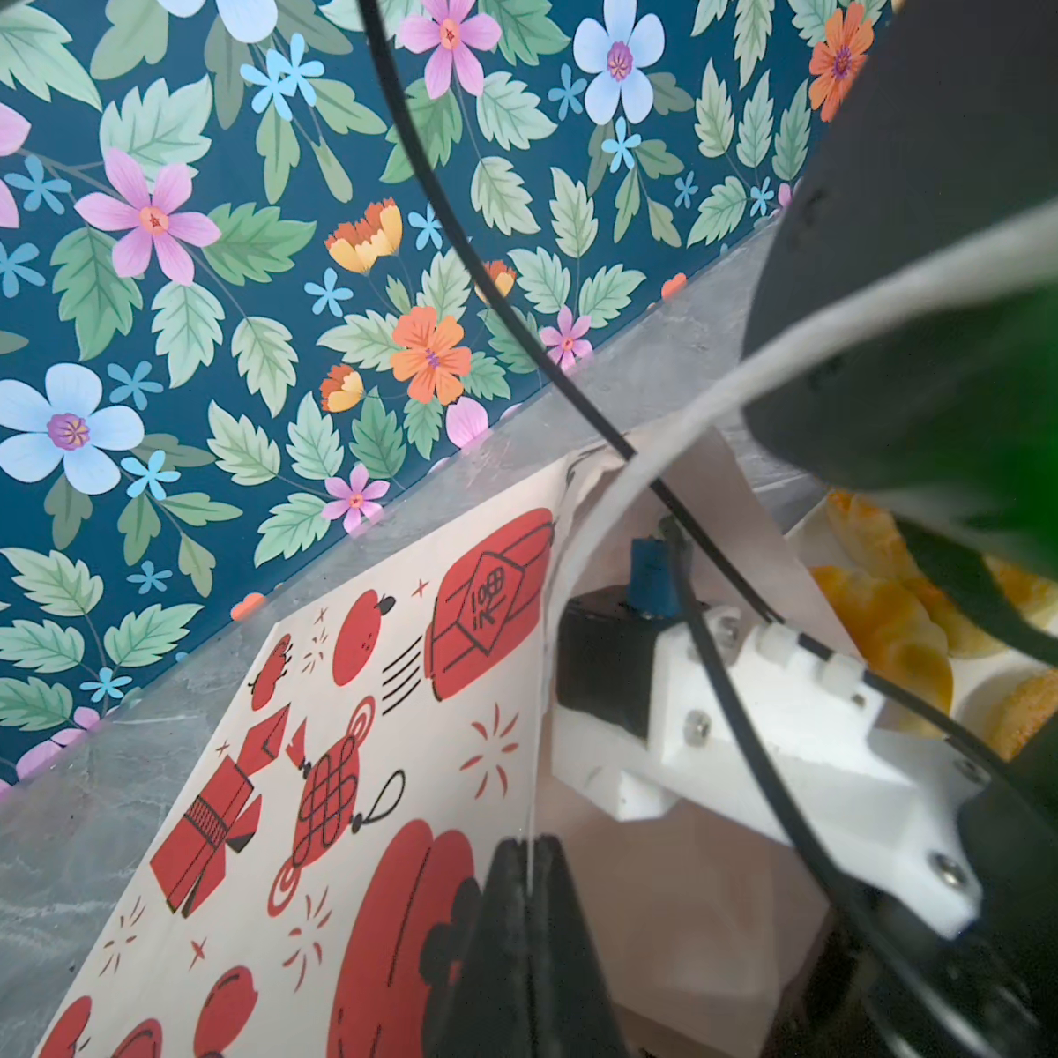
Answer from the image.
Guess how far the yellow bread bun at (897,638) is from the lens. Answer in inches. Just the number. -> 9.8
